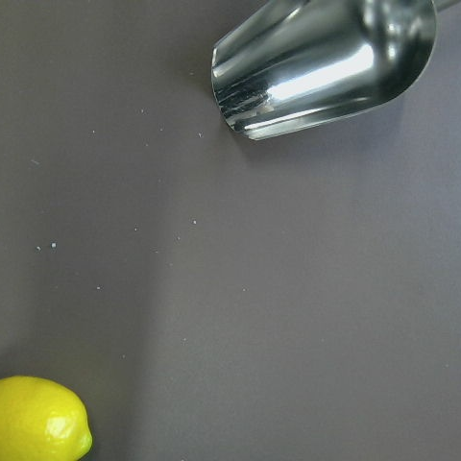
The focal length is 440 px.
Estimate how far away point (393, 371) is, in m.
0.336
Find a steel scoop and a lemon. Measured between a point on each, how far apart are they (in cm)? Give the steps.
Steel scoop: pixel (326, 63), depth: about 29.4 cm
Lemon: pixel (19, 421), depth: about 27.6 cm
Difference in the image plane: about 30.0 cm
Depth difference = 29.4 - 27.6 = 1.8 cm
Total distance = sqrt(difference in the image plane^2 + depth difference^2) = sqrt(30.0^2 + 1.8^2) = 30.1 cm
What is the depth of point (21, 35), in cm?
31.2
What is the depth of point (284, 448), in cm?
33.8
